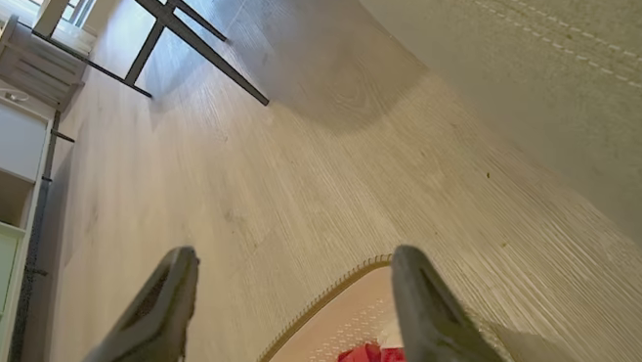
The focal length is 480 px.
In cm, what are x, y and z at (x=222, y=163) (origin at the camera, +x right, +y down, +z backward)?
(-24.0, -4.2, -116.4)

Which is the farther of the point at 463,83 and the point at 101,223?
the point at 101,223

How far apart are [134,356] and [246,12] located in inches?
57.82

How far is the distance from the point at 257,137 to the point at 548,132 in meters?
0.859

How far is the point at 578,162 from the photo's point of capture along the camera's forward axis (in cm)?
25.7

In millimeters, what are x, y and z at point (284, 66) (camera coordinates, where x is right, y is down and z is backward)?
(-83, -265, -1110)

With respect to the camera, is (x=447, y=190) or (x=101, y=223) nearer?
(x=447, y=190)

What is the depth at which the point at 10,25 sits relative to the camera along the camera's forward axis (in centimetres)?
265.6

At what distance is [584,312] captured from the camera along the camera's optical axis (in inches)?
18.28

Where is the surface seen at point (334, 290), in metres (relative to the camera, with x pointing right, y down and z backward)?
(0.014, 0.112, -0.500)

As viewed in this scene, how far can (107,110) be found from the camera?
2385 mm

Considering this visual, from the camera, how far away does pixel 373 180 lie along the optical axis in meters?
0.745

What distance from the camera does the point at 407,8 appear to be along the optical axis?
1.138ft

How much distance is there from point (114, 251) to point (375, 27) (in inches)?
43.87

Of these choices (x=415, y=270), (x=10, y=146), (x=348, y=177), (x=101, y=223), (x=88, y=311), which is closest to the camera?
(x=415, y=270)

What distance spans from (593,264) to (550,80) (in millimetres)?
308

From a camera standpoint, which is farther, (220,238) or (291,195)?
(220,238)

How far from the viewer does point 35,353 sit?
1.783 m

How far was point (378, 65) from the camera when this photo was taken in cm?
84.9

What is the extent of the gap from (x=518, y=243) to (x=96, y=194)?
1815 mm

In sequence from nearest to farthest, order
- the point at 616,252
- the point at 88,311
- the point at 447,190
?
the point at 616,252, the point at 447,190, the point at 88,311

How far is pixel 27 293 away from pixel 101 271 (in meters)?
0.886

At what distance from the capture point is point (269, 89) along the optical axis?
113.0 cm
